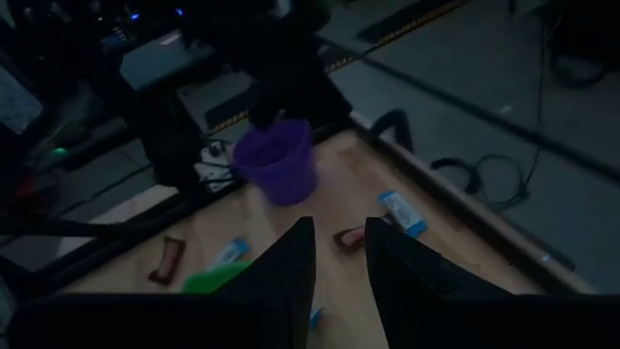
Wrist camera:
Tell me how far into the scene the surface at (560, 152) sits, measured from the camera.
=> about 1.515 metres
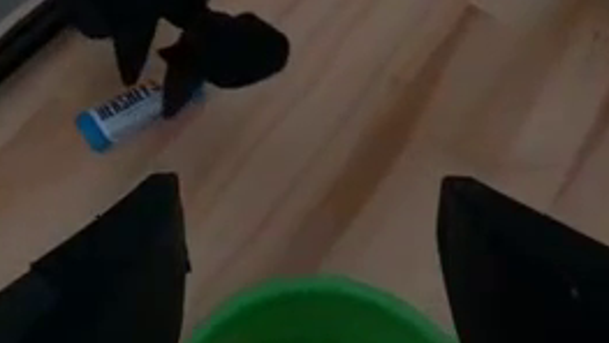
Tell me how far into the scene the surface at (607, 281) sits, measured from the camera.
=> about 0.077 metres
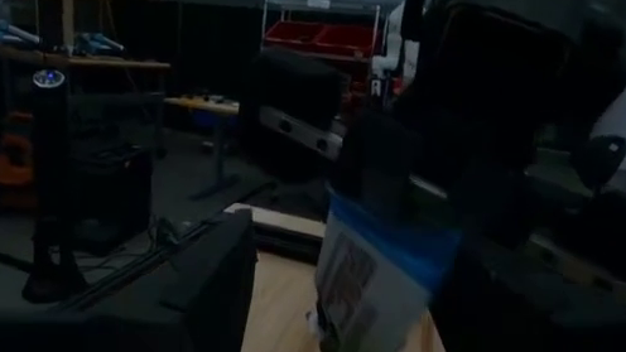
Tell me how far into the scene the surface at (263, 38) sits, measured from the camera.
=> about 4.399 metres
